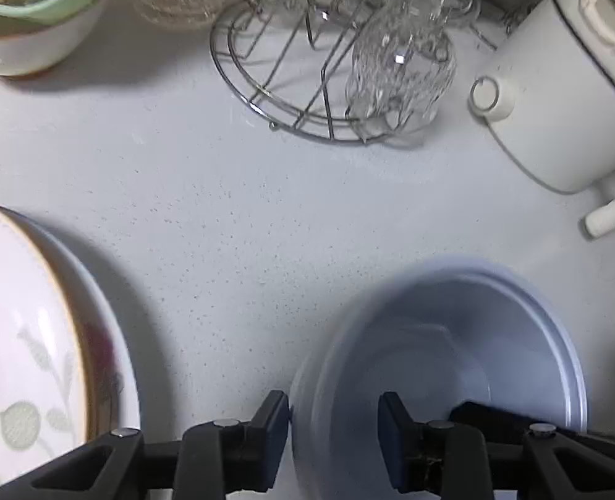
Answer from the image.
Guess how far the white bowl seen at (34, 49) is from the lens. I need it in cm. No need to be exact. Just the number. 21
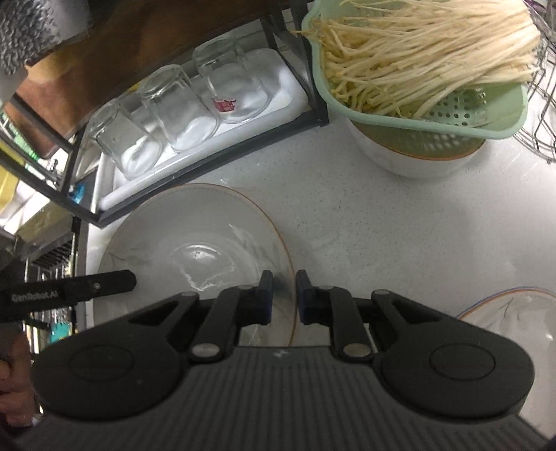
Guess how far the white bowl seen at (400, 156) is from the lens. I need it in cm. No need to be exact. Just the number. 14
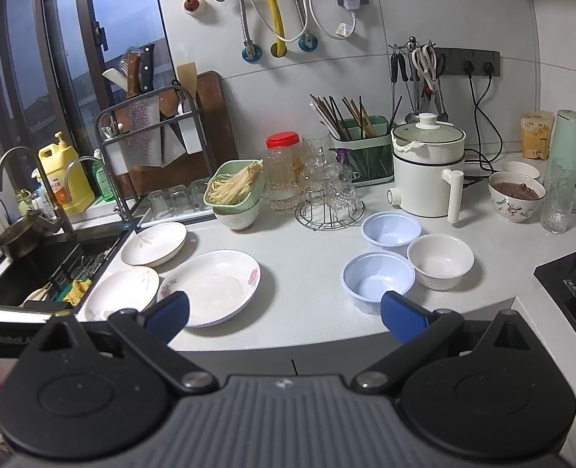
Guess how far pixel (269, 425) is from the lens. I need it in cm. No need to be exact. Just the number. 4
